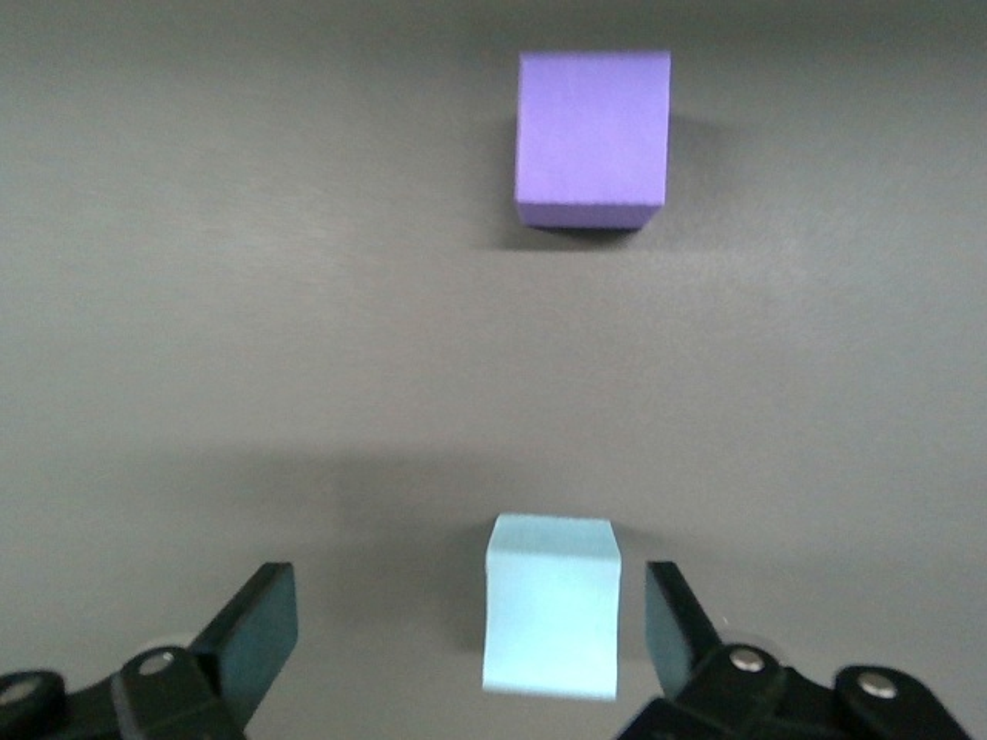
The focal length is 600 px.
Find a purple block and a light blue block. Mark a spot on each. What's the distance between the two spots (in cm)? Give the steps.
Purple block: at (591, 107), depth: about 24.4 cm
Light blue block: at (552, 566), depth: about 25.3 cm
Gap in the image plane: about 19.2 cm
Depth gap = 25.3 - 24.4 = 0.9 cm
Total distance = sqrt(gap in the image plane^2 + depth gap^2) = sqrt(19.2^2 + 0.9^2) = 19.2 cm
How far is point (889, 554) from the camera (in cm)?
30.1
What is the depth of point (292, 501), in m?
0.33
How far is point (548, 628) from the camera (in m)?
0.26
